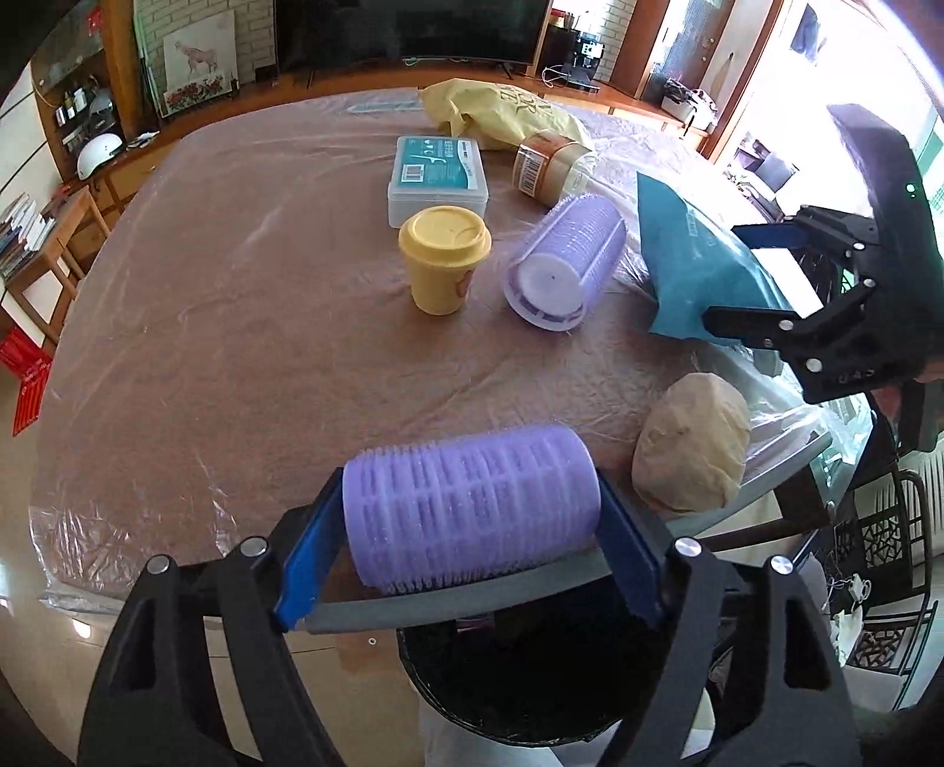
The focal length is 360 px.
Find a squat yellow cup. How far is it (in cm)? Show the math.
Position in the image: (443, 260)
Edge pixels: (407, 269), (491, 248)
Span in pixels = √((491 - 407)² + (269 - 248)²) = 87 px
Real span ≈ 3.3 cm
Depth = focal length · real span / span in pixels = 360 · 3.3 / 87 = 13.7 cm
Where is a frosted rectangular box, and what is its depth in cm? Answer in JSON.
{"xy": [438, 177], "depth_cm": 17.4}
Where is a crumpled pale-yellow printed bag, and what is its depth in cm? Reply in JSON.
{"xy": [502, 112], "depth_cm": 20.2}
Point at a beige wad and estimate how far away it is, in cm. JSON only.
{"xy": [691, 449], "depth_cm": 10.1}
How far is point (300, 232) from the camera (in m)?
0.18
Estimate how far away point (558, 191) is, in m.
0.20
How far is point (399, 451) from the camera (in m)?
0.10
